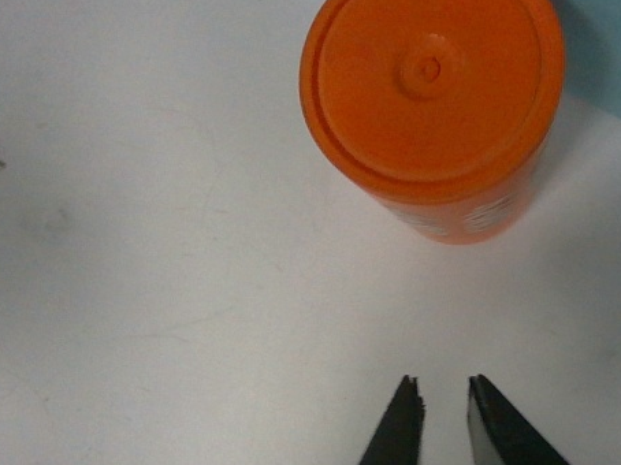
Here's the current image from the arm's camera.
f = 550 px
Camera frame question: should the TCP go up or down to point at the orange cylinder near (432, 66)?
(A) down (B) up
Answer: B
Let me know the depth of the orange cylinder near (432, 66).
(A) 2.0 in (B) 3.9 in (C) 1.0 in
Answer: B
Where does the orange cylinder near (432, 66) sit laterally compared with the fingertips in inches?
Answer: Right 0.1 in
